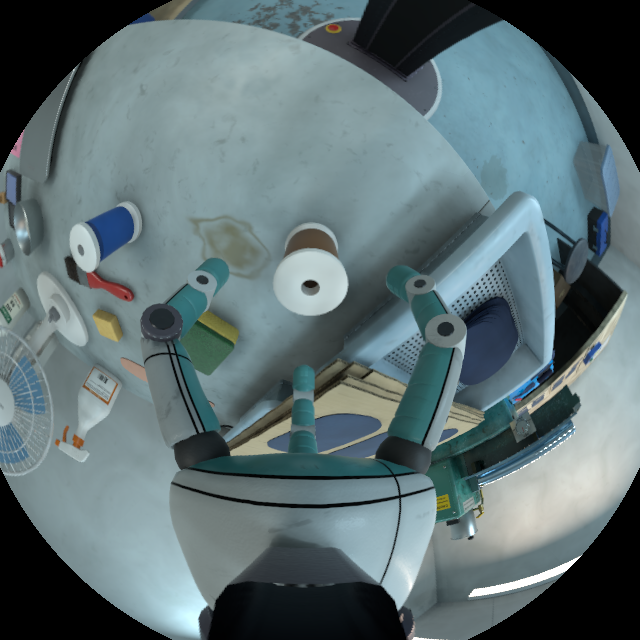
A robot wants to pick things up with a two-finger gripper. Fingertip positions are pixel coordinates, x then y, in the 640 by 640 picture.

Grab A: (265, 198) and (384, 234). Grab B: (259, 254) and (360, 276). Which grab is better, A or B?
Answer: B

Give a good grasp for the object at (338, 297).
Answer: [[265, 266], [356, 268]]

